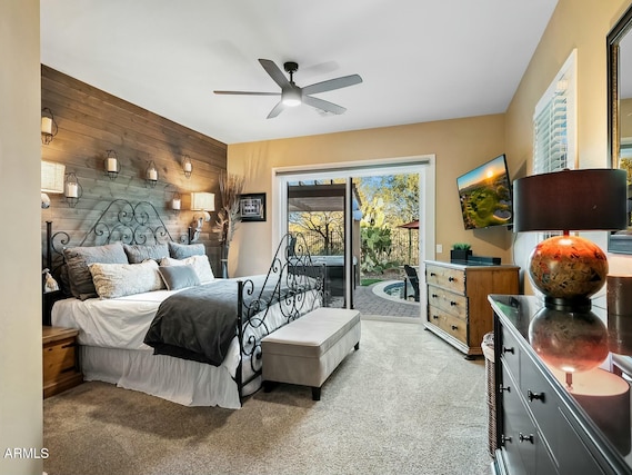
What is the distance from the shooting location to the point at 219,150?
559cm

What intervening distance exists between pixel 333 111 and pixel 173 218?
2649mm

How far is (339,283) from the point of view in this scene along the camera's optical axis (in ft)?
17.4

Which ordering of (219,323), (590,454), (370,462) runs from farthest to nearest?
(219,323), (370,462), (590,454)

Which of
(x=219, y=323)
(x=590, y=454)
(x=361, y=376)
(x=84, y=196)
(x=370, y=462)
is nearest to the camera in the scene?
(x=590, y=454)

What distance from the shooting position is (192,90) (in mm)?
3681

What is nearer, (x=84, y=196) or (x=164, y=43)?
(x=164, y=43)

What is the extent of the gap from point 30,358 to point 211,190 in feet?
13.6

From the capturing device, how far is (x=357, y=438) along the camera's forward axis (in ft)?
6.78

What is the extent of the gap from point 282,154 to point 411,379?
12.5ft

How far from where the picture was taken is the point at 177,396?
2.63 meters

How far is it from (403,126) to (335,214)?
162cm

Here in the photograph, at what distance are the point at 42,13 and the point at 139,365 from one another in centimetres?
269

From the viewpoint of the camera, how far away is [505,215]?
3.43 metres

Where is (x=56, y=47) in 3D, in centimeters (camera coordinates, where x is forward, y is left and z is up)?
(286, 214, 157)

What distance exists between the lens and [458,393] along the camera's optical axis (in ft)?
8.66

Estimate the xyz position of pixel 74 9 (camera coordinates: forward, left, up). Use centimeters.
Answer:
(240, 167, 158)

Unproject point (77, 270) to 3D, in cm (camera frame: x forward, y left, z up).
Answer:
(309, 213, -30)

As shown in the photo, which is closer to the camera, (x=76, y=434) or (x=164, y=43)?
(x=76, y=434)

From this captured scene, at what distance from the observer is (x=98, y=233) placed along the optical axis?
3628 mm

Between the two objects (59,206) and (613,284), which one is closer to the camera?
(613,284)

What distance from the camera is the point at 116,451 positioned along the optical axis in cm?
199

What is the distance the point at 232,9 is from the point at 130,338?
261cm
